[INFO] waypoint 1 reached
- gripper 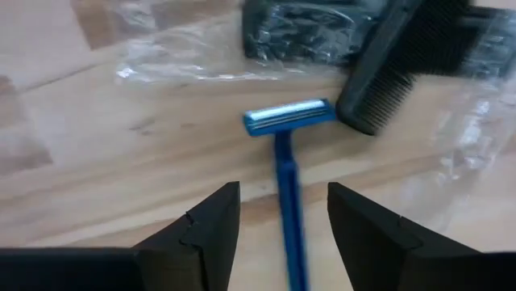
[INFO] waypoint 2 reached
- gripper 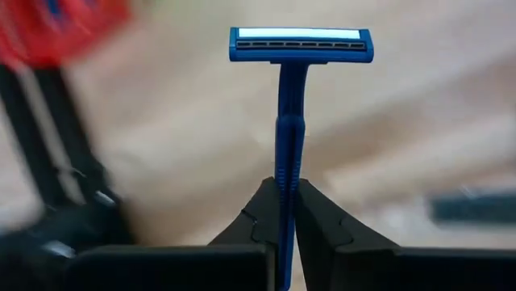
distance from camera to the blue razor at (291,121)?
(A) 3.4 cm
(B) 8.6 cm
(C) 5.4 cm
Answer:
(B) 8.6 cm
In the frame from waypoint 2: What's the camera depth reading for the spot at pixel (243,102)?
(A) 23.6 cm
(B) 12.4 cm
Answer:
(A) 23.6 cm
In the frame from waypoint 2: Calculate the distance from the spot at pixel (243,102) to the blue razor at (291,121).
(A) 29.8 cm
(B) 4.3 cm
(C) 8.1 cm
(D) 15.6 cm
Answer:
(D) 15.6 cm
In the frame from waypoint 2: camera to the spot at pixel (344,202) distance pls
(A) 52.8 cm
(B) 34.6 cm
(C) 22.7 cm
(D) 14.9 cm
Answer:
(C) 22.7 cm
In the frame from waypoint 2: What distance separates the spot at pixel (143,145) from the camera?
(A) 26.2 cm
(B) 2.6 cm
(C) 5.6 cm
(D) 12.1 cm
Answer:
(A) 26.2 cm
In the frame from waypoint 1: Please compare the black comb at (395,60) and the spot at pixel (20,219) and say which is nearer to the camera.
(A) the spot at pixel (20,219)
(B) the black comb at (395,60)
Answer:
(B) the black comb at (395,60)
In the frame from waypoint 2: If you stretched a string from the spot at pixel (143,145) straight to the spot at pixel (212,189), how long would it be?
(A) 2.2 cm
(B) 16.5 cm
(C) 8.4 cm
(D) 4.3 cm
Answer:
(C) 8.4 cm
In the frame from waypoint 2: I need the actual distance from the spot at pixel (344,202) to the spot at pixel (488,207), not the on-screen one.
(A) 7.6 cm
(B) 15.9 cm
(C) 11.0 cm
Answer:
(C) 11.0 cm
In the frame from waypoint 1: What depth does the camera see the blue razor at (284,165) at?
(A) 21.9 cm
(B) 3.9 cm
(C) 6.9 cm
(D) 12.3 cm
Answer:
(D) 12.3 cm
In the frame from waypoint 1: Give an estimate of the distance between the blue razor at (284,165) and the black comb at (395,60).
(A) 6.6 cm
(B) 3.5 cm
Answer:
(A) 6.6 cm
